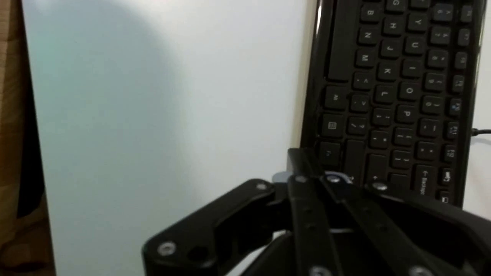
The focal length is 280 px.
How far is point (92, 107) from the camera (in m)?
0.25
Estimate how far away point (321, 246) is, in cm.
7.7
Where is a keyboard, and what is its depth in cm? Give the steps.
Pixel: (387, 95)
Opposite edges: (308, 84), (473, 103)
Size in pixels = sqrt((473 - 308)^2 + (103 - 84)^2) = 166 px
True size: about 13.5 cm
Distance from the camera = focal length * true size / size in pixels = 280 * 13.5 / 166 = 22.8 cm
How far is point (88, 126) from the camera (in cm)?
25.5
